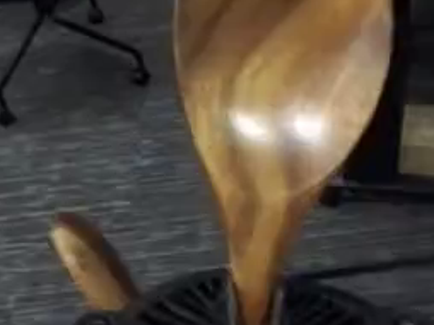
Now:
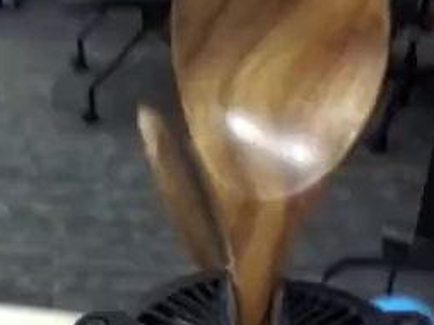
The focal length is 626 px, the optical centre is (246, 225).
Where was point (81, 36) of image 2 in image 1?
out of view
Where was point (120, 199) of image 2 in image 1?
[53, 197]
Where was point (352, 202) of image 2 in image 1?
hidden
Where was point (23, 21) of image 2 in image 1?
out of view
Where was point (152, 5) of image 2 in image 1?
out of view
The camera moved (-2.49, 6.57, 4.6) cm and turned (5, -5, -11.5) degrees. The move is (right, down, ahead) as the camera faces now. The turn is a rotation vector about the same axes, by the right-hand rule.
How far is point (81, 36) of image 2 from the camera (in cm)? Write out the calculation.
Same point in image 1: out of view, so can't triangulate
Estimated depth ~ 275.8 cm
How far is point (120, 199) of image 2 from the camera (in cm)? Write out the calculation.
Same point in image 1: (53, 197)
Lens distortion: small
Without the rotation = (53, 197) rotated by (-5, 5, 11.5) degrees = (115, 220)
Shift in y = 220 - 199 = 21 px
Pixels from centre = 220 - 225 = -5 px
Depth = (focal length * move down - pixels from centre * move ahead) / shift = (626 * 6.57 - (-5) * 4.6) / 21 = (4112.82 - (-23)) / 21 = 4135.82 / 21 = 196.9 cm
